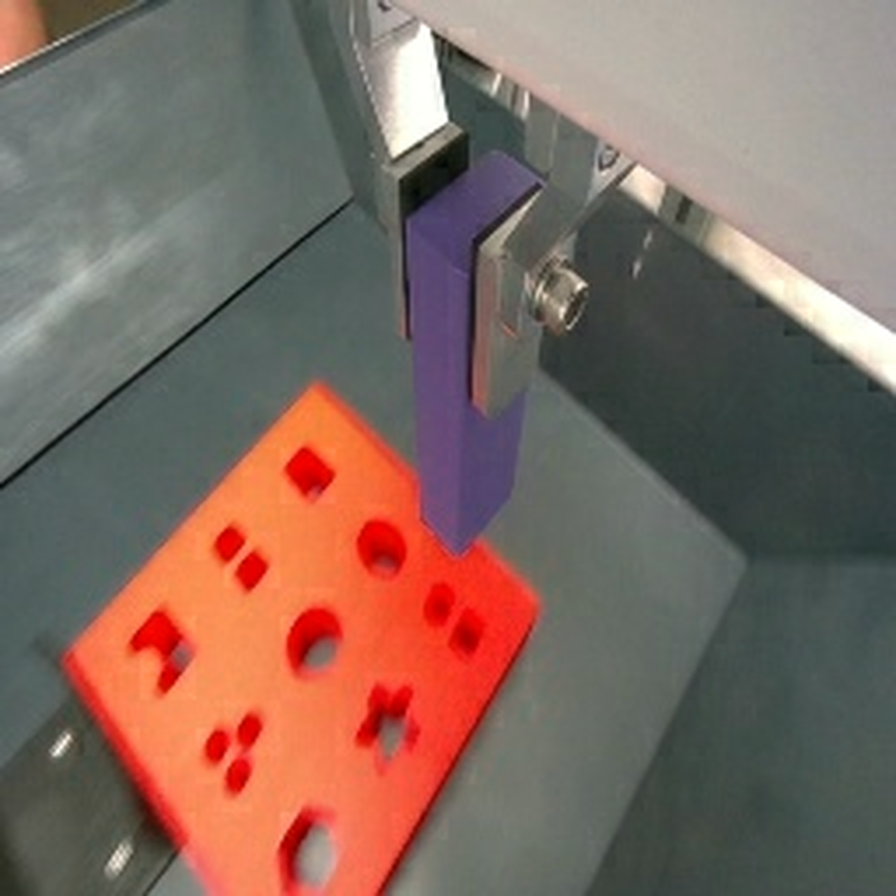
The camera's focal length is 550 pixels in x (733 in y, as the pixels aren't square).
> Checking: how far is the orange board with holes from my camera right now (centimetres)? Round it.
Roughly 39 cm.
